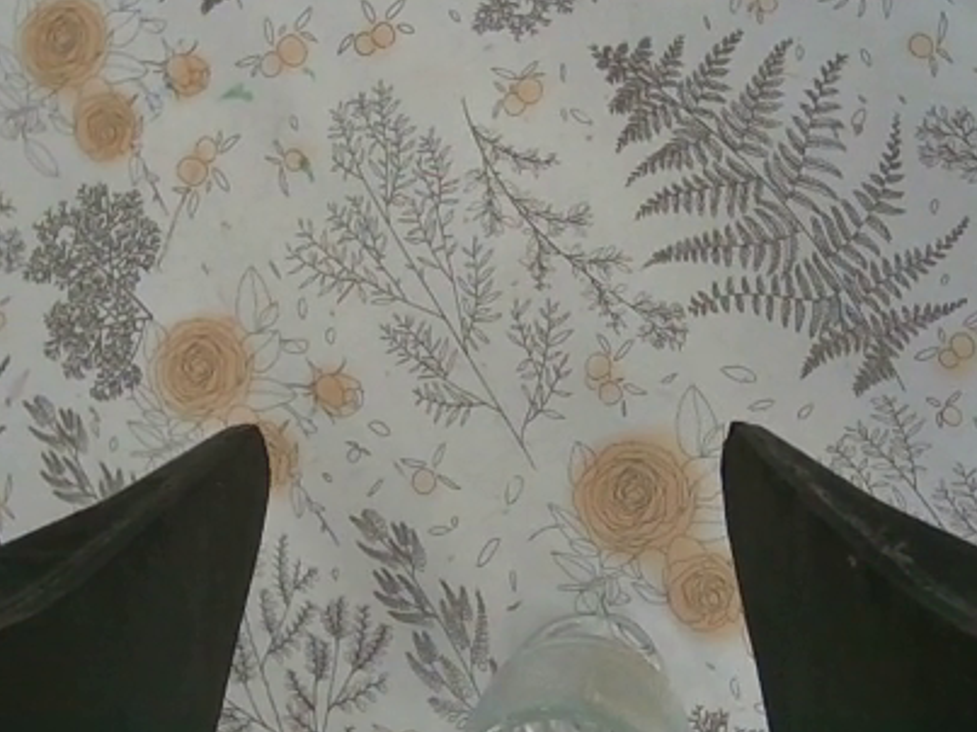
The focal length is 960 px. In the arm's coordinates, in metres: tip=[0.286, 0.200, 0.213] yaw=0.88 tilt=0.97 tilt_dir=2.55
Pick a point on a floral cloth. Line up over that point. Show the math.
Floral cloth: pixel (498, 112)
Spot straight below the gripper: (579, 424)
Error right in the picture: about -0.030 m
Error up in the picture: about 0.114 m
Picture right, in the arm's axes = (cos(yaw), sin(yaw)) = (cos(0.88), sin(0.88)) = (0.637, 0.771)
Picture up, in the arm's axes = (-sin(yaw), cos(yaw)) = (-0.771, 0.637)
Move = error right * picture right + error up * picture up = -0.030 * (0.637, 0.771) + 0.114 * (-0.771, 0.637) = (-0.107, 0.049) m
New position = tip + move = (0.286, 0.200) + (-0.107, 0.049) = (0.179, 0.249) m
Length of the move = sqrt((-0.107)^2 + 0.049^2) = 0.118 m
Lined up before the move (within 0.02 m)? 0.118 >= 0.02, so no
